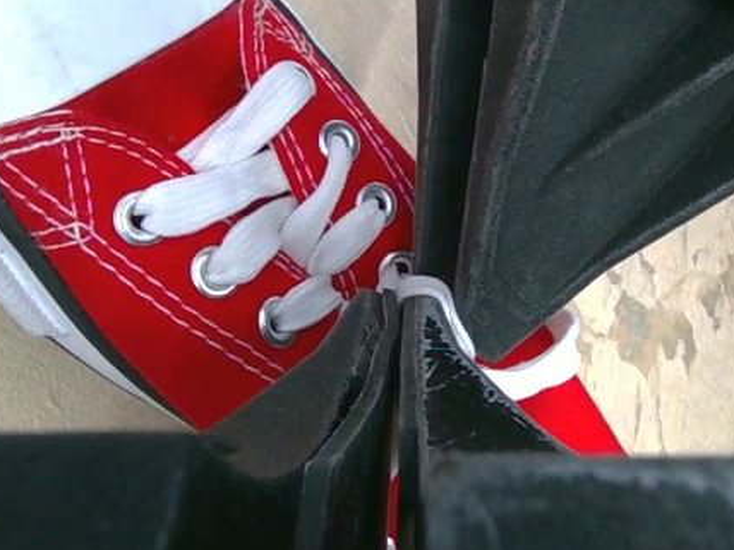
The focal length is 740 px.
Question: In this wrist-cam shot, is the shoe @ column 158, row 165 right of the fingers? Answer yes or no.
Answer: No.

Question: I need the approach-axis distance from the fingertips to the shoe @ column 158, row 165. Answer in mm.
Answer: 11 mm.

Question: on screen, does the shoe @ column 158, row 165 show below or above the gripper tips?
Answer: Above.

